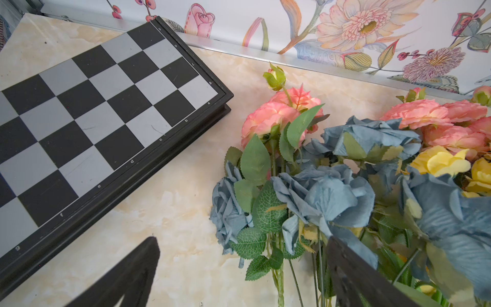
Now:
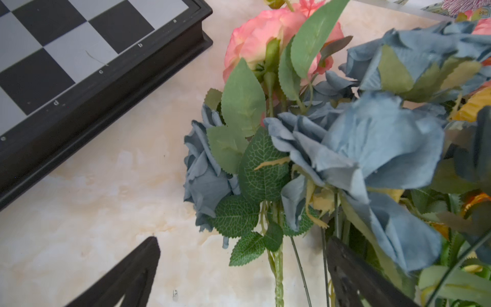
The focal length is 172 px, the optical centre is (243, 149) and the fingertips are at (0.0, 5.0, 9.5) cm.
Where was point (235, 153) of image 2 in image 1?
[251, 198]
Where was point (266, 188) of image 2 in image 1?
[271, 223]
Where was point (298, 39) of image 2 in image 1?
[291, 126]
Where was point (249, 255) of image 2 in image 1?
[259, 273]
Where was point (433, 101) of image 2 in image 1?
[383, 163]
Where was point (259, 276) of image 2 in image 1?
[265, 293]
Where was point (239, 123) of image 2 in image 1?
[252, 176]
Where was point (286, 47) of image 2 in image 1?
[283, 128]
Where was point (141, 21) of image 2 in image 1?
[186, 103]
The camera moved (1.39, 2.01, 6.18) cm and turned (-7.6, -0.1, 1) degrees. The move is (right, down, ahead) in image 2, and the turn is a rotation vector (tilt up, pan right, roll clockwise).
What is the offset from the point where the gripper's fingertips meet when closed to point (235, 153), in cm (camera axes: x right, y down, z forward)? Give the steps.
Same point in image 1: (251, 198)
Lens distortion: small, but non-square pixels can throw off triangulation
Depth by eye ≈ 11.8 cm
Right of the camera = (x - centre x) × depth / focal length = (235 - 243) × 11.8 / 172 = -0.5 cm
Down from the camera = (y - centre y) × depth / focal length = (153 - 149) × 11.8 / 172 = 0.3 cm
From the fingertips = (right, down, depth) - fingertips = (-0.5, 0.3, 11.8) - (0.0, 5.0, 9.5) = (-0.5, -4.7, 2.3) cm
Would closing now pinch that exact spot? no
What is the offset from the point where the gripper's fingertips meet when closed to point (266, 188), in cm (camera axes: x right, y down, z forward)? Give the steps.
Same point in image 1: (271, 223)
Lens distortion: small
With the camera's turn undone = (271, 223) rotated by (7.6, 0.1, -1) degrees = (271, 197)
Shift in y = 197 - 188 = 9 px, too small to triangulate
Depth by eye ≈ 12.0 cm
Right of the camera ≈ 1.6 cm
Down from the camera ≈ 2.5 cm
From the fingertips = (right, down, depth) - fingertips = (1.6, 2.5, 12.0) - (0.0, 5.0, 9.5) = (1.6, -2.5, 2.5) cm
Would closing now pinch that exact spot? no
